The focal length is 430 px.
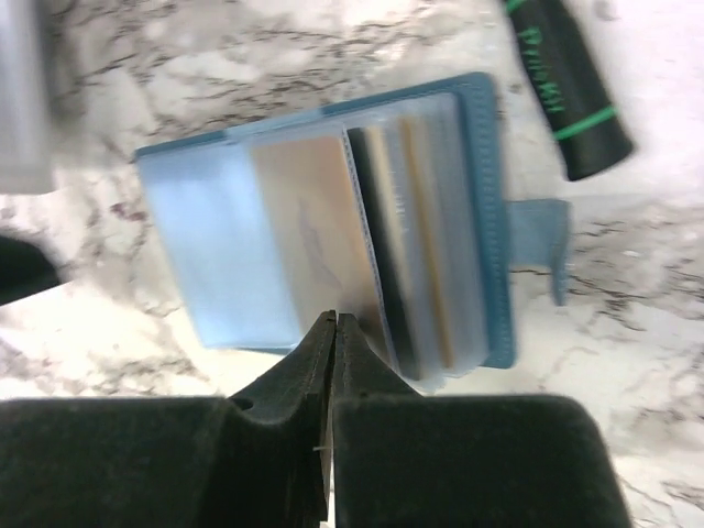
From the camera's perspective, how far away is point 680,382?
0.458ft

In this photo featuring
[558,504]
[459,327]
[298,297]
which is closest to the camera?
[558,504]

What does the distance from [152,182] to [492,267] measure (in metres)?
0.14

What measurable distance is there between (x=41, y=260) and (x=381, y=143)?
0.11 metres

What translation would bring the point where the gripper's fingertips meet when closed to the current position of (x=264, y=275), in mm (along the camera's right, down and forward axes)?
(-32, -16, 28)

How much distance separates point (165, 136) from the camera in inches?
7.48

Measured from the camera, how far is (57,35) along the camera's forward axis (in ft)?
0.63

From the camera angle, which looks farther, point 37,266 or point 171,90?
point 171,90

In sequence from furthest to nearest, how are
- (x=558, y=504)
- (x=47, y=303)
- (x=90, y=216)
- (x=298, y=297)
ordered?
1. (x=47, y=303)
2. (x=90, y=216)
3. (x=298, y=297)
4. (x=558, y=504)

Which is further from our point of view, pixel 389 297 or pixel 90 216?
pixel 90 216

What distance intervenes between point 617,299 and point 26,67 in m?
0.23

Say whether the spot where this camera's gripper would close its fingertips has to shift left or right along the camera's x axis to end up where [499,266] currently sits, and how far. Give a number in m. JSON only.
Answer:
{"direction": "right", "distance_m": 0.055}

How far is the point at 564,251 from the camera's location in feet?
0.45

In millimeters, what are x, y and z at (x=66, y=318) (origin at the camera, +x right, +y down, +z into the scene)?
(-201, 36, 297)

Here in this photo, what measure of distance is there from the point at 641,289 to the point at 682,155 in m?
0.04

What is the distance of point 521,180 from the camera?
13.5 cm

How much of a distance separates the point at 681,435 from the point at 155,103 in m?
0.24

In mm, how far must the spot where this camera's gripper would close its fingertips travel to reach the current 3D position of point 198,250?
79

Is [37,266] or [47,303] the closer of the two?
[37,266]

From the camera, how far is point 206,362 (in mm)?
247

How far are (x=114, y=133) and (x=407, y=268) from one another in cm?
16.0

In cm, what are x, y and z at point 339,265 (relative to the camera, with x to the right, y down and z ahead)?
(-0.6, -0.1, 14.8)

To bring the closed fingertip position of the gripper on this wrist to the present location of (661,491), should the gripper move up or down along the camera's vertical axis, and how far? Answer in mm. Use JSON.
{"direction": "down", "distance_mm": 64}

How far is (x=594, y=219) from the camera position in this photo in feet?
0.43

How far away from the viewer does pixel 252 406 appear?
74 millimetres

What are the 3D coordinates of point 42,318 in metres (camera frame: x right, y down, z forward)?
(-0.230, 0.038, 0.312)

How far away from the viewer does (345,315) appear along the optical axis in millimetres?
144
